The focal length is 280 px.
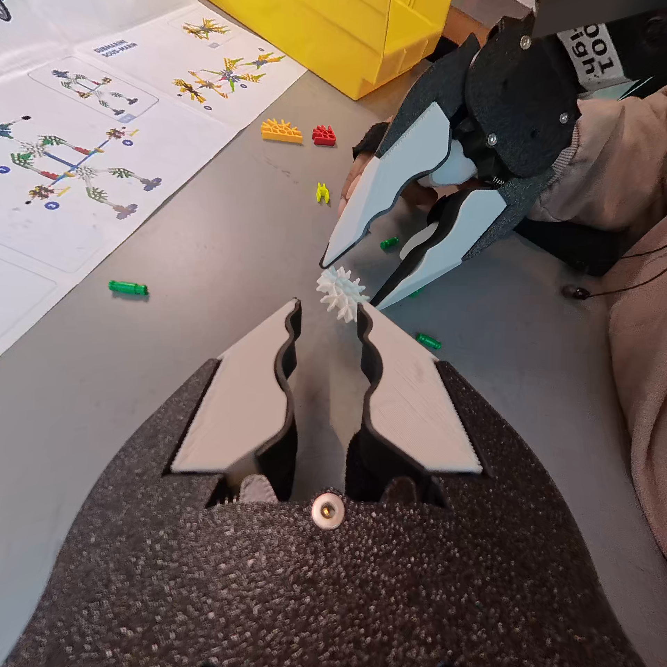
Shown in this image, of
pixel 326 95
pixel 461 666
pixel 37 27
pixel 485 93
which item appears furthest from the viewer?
pixel 326 95

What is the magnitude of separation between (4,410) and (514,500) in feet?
0.63

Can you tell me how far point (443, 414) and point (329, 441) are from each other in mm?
95

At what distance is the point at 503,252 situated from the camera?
11.33 inches

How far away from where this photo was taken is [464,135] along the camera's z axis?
0.16 meters

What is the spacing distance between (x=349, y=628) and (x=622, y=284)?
397mm

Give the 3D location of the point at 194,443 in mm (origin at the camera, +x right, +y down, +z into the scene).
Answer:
(-34, 27, 68)

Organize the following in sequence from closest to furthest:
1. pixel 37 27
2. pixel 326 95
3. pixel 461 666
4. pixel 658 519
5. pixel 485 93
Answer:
pixel 461 666 < pixel 485 93 < pixel 658 519 < pixel 37 27 < pixel 326 95

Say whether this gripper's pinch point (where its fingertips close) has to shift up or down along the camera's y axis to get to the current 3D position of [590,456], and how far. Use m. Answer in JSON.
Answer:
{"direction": "down", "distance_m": 0.104}

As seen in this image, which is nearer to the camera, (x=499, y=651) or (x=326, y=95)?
(x=499, y=651)

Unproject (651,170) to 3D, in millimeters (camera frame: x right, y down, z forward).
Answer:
(283, -145, 249)

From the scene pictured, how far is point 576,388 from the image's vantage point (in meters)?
0.23

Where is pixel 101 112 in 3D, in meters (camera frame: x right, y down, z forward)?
(-0.177, -0.169, 0.214)

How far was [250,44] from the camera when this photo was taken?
0.32m

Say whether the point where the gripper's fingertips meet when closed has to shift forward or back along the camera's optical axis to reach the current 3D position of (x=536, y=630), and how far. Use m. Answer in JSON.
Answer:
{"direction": "back", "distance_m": 0.113}

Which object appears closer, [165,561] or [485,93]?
[165,561]

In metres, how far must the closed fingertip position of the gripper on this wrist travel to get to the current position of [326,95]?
0.31

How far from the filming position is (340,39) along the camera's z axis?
296 millimetres

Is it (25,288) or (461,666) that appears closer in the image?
(461,666)

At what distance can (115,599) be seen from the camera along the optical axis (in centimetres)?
4.2

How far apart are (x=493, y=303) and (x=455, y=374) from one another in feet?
0.64

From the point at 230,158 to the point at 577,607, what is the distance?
0.970ft

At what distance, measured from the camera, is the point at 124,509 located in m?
0.06

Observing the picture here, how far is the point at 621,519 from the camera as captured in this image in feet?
0.62

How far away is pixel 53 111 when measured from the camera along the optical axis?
200 mm

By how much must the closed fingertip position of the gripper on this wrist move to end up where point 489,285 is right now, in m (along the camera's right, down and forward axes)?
(0.144, -0.030, 0.106)

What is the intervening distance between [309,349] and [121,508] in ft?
0.42
